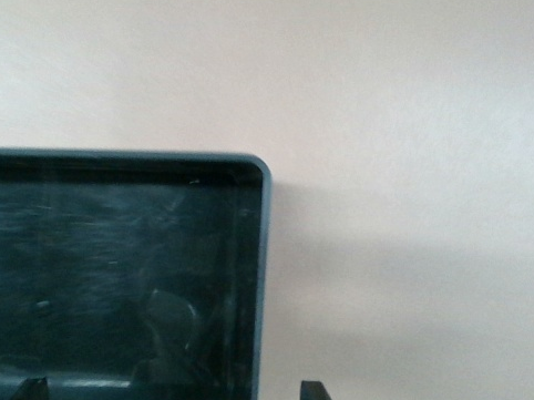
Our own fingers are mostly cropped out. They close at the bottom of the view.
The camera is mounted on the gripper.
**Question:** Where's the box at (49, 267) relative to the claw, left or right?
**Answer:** Left.

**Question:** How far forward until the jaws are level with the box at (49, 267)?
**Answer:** Around 161 millimetres.

